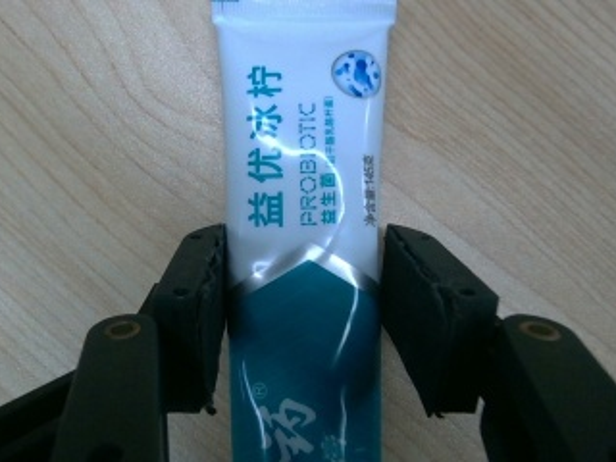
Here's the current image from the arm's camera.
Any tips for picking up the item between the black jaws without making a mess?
Grip it gently across its sides, because squeezing hard could dent it or push out what's inside.
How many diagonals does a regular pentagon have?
A regular pentagon has five diagonals.
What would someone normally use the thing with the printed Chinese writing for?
Brushing teeth
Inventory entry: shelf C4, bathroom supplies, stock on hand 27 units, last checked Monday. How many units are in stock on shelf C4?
Shelf C4 has 27 units in stock.
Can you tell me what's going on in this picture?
Two black gripper jaws sit on either side of a white and teal toothpaste tube with Chinese writing, lying on a light wood-grain surface.
How far away from the viewer does the toothpaste tube at (305, 193) sit?
About 8.4cm.
